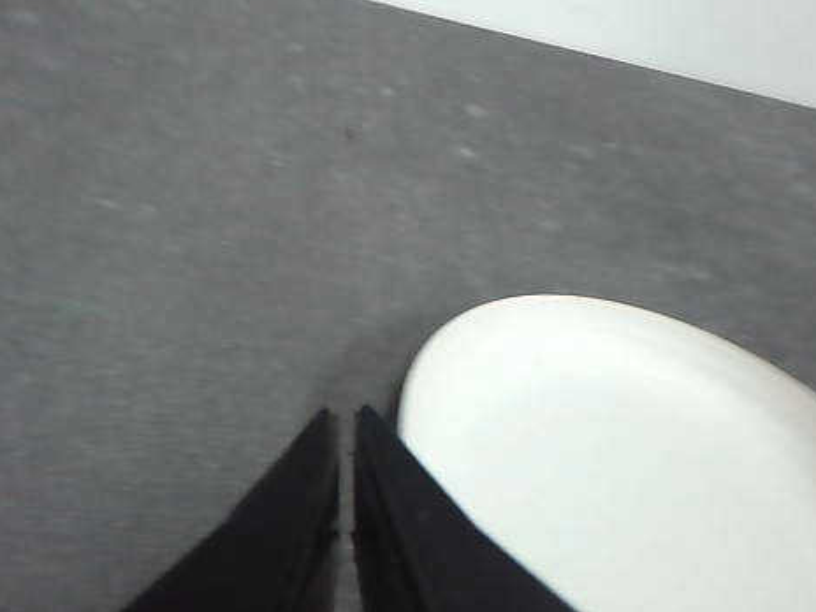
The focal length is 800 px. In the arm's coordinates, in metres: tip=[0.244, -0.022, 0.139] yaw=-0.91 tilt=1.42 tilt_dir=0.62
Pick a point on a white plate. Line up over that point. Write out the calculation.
White plate: at (633, 486)
Spot straight below the gripper: below the picture
Gap right in the picture: about 0.137 m
Gap up in the picture: about 0.120 m
Picture right, in the arm's axes = (cos(yaw), sin(yaw)) = (cos(-0.91), sin(-0.91)) = (0.614, -0.790)
Picture up, in the arm's axes = (-sin(yaw), cos(yaw)) = (0.790, 0.614)
Move = gap right * picture right + gap up * picture up = 0.137 * (0.614, -0.790) + 0.120 * (0.790, 0.614) = (0.179, -0.035) m
New position = tip + move = (0.244, -0.022) + (0.179, -0.035) = (0.423, -0.057) m
Length of the move = sqrt(0.179^2 + (-0.035)^2) = 0.182 m
Lined up to begin with (within 0.02 m)? 0.182 >= 0.02, so no
